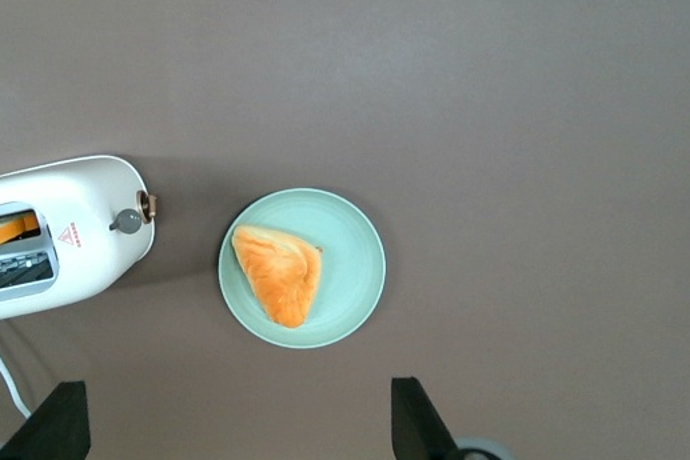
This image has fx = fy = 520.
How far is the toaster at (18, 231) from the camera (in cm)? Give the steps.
Actual size: about 13.3 cm
Endpoints: (4, 174), (38, 311)
Size in pixels = sqrt((38 - 4)^2 + (311 - 174)^2) = 141 px
Distance from the camera = focal length * actual size / size in pixels = 520 * 13.3 / 141 = 49.0 cm
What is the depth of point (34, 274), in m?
0.492
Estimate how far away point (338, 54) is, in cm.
59.3
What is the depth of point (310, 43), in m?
0.592
